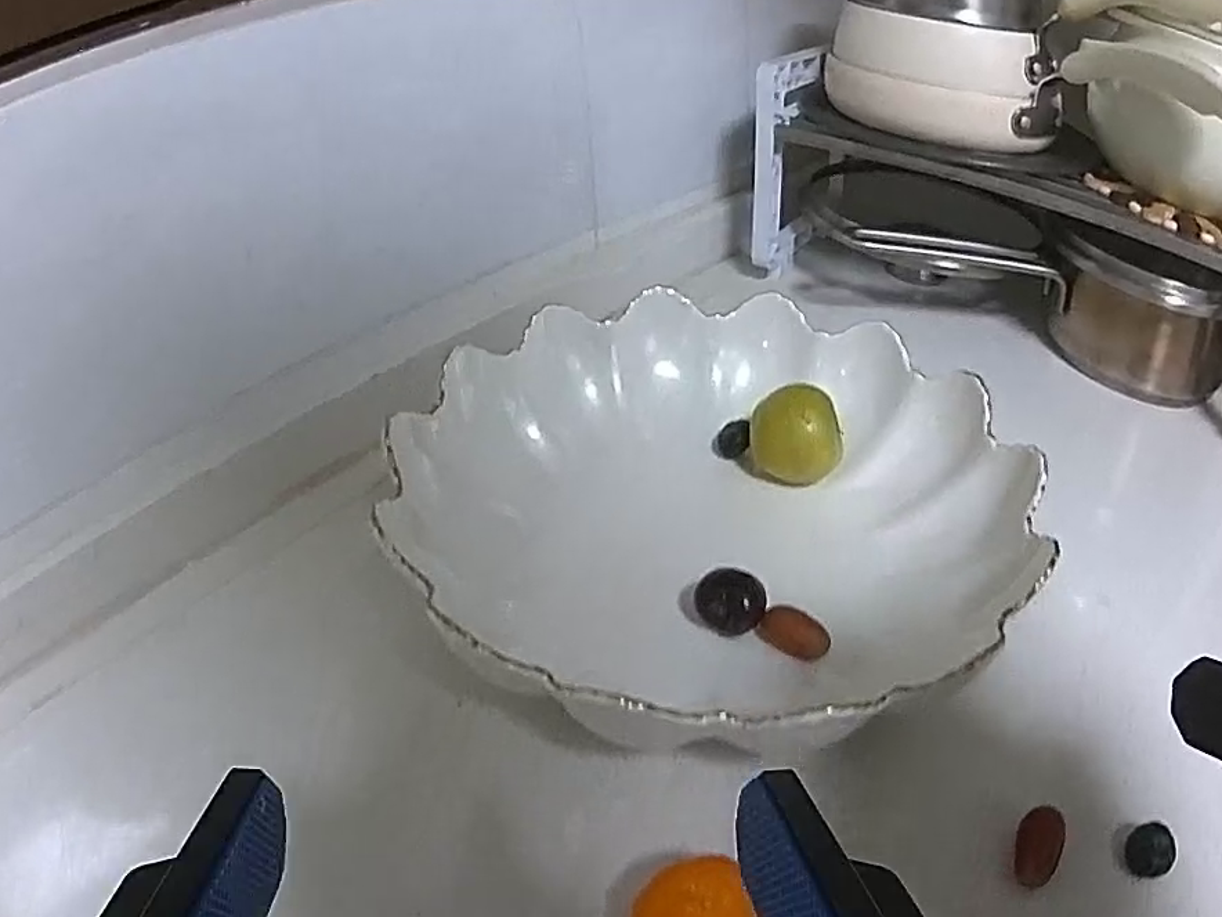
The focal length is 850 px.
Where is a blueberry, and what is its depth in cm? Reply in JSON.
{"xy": [1152, 849], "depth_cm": 23.2}
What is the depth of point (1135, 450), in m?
0.417
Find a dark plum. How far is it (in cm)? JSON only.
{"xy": [730, 602], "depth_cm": 32.8}
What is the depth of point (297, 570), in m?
0.408
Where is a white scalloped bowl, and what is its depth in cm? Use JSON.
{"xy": [978, 509], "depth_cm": 33.7}
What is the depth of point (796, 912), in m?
0.086
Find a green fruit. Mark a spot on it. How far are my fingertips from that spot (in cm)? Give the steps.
Where the fingertips would meet: pixel (509, 784), depth ≈ 13.1 cm
Green fruit: pixel (792, 434), depth ≈ 38.1 cm
Forward = object depth − fingertip depth = 38.1 − 13.1 = 25.0 cm
Right of the fingertips ≈ 13.3 cm
Down from the fingertips ≈ -9.5 cm
Total distance = √(forward² + right² + down²) = √(25.0² + 13.3² + (-9.5)²) = 29.9 cm
